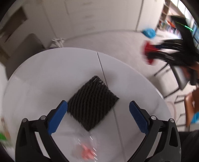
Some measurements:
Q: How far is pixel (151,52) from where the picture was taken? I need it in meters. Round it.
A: About 0.14m
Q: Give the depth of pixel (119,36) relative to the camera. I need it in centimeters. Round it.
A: About 143cm
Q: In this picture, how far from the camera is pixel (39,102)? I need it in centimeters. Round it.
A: About 20cm
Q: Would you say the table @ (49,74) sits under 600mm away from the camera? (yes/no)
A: Yes
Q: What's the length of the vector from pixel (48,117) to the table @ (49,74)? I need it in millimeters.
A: About 226mm
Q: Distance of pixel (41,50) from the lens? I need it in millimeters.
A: About 419mm
